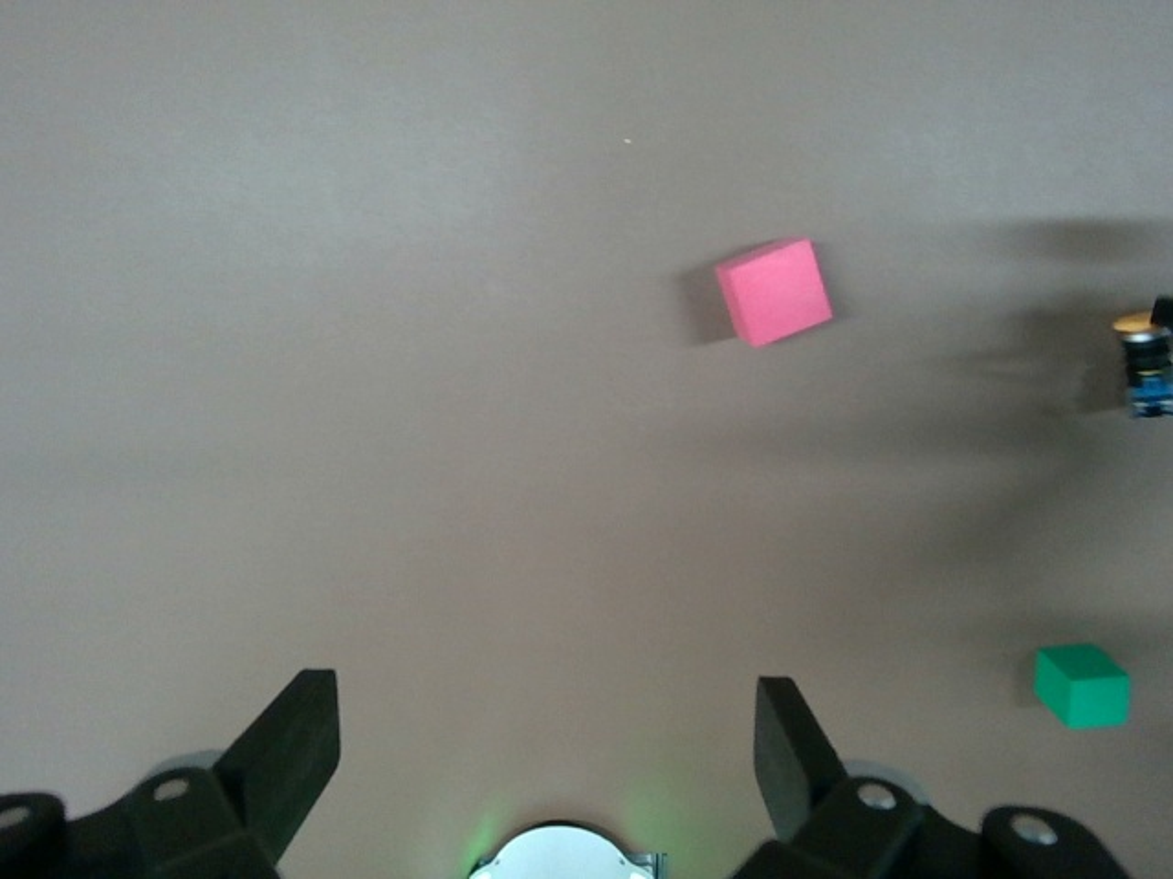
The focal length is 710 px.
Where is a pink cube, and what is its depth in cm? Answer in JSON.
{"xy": [772, 290], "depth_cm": 49.8}
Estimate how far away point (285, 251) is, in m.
0.548
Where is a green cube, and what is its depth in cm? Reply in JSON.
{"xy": [1080, 683], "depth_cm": 60.7}
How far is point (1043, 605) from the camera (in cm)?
63.0
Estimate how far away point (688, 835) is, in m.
0.705
